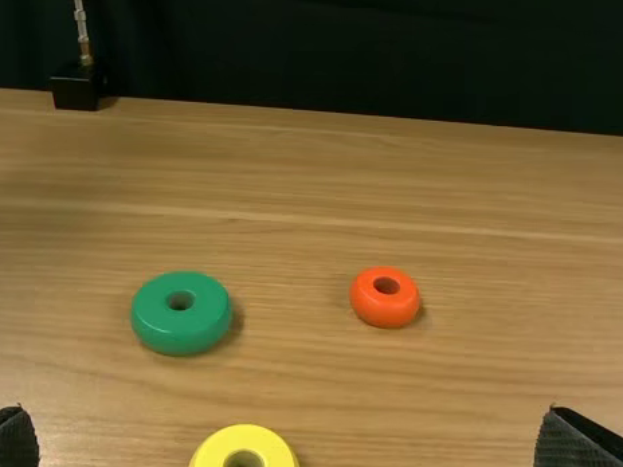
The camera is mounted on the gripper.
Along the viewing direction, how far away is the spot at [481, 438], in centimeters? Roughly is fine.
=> 27
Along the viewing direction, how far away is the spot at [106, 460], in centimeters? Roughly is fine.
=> 24
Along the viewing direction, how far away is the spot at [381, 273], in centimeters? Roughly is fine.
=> 34
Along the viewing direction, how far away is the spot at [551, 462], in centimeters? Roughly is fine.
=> 9
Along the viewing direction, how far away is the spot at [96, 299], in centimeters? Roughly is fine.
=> 32
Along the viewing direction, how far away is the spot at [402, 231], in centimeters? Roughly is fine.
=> 42
